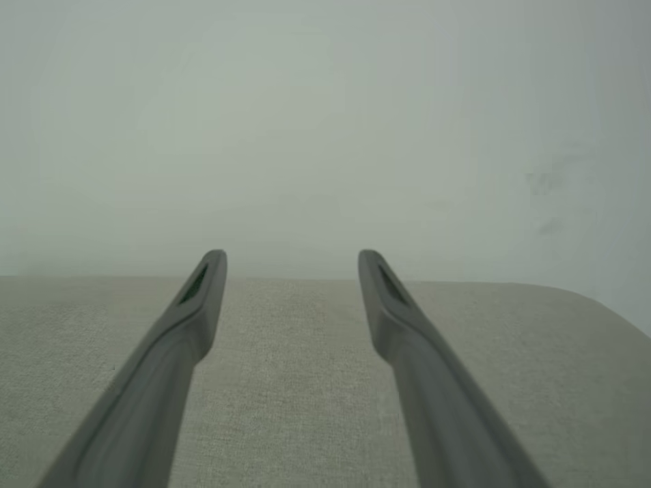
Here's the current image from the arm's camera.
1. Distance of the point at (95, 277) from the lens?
Depth: 0.493 m.
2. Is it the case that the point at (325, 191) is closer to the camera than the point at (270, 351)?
no
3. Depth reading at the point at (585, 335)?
Estimated at 0.372 m.
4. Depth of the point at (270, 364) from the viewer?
The camera is 0.305 m from the point at (270, 364).
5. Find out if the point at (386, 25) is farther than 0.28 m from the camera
yes
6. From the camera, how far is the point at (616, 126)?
It's 0.556 m away.
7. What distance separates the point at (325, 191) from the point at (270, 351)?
About 0.341 m.
